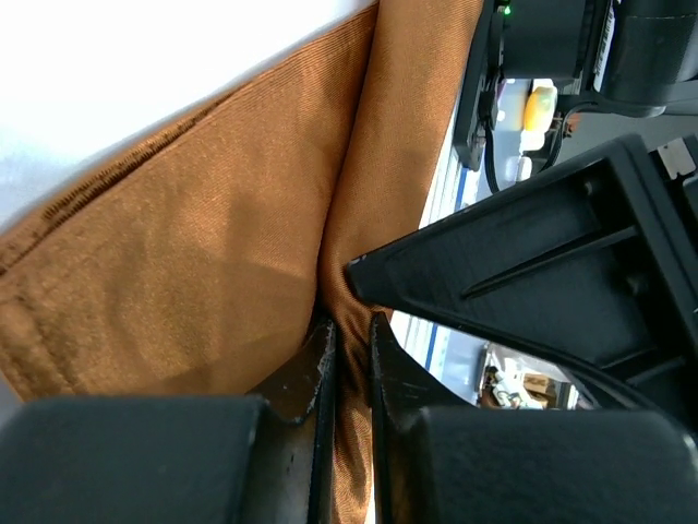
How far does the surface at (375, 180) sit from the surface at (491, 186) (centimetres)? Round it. 28 centimetres
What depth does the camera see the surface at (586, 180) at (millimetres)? 123 millimetres
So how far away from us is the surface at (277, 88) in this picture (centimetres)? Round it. 11 centimetres
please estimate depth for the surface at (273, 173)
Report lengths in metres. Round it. 0.11 metres
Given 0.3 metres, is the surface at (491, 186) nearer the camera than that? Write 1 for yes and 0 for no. 0
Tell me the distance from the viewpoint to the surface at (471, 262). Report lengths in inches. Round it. 5 inches
